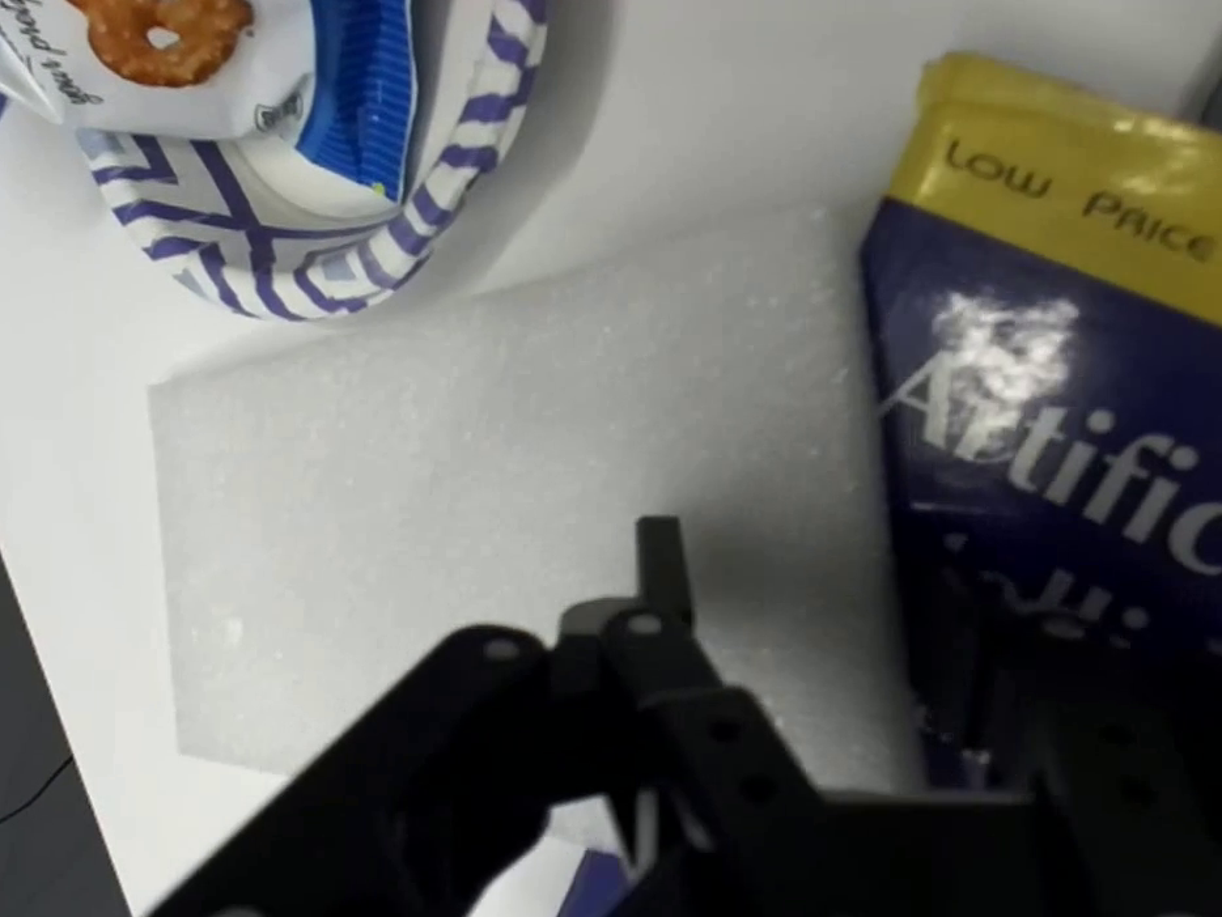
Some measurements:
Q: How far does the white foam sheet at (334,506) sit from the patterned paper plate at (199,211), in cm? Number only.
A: 9.1
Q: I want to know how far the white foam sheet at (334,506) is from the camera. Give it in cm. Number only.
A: 24.6
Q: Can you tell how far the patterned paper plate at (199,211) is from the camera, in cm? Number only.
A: 26.0
